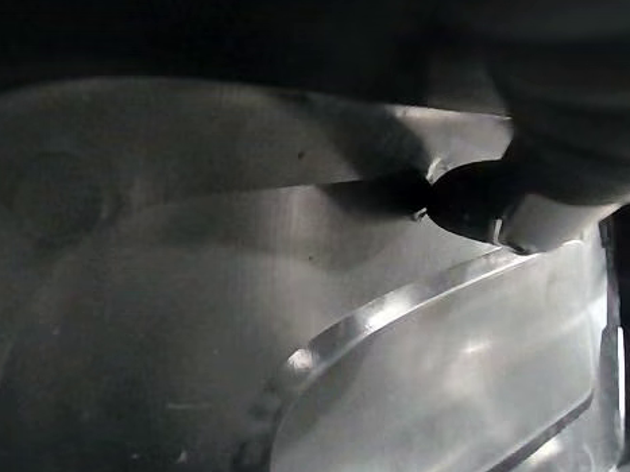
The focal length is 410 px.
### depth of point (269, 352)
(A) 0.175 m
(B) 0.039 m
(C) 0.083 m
(C) 0.083 m

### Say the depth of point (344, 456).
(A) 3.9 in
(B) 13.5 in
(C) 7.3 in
(A) 3.9 in

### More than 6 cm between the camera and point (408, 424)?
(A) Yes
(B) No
(A) Yes

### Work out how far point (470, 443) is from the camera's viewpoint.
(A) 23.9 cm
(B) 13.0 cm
(B) 13.0 cm

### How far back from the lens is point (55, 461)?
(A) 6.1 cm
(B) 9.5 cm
(A) 6.1 cm

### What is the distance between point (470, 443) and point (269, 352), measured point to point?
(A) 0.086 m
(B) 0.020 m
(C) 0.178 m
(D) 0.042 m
(A) 0.086 m

